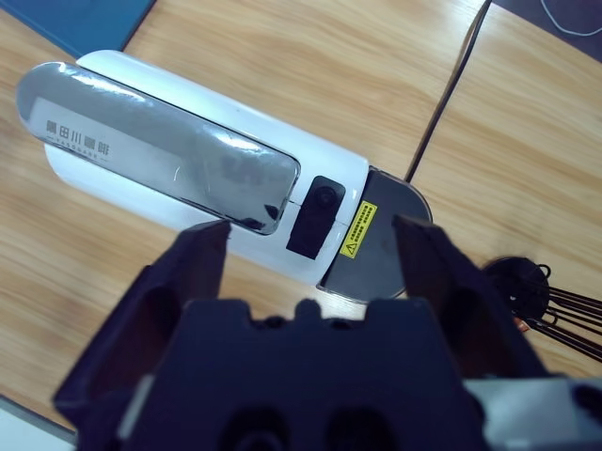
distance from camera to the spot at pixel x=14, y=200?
about 37.6 centimeters

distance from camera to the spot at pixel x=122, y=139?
about 15.7 centimeters

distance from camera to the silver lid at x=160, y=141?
about 15.8 centimeters

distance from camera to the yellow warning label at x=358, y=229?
about 21.7 centimeters

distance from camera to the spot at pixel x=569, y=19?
about 37.0 centimeters

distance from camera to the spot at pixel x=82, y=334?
about 39.0 centimeters

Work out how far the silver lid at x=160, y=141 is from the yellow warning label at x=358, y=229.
about 14.5 centimeters

